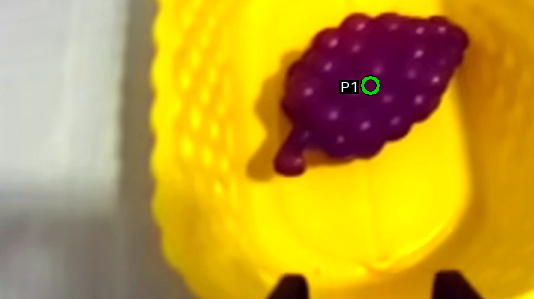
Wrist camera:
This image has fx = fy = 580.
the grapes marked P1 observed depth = 279 millimeters
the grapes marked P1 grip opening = 71 millimeters
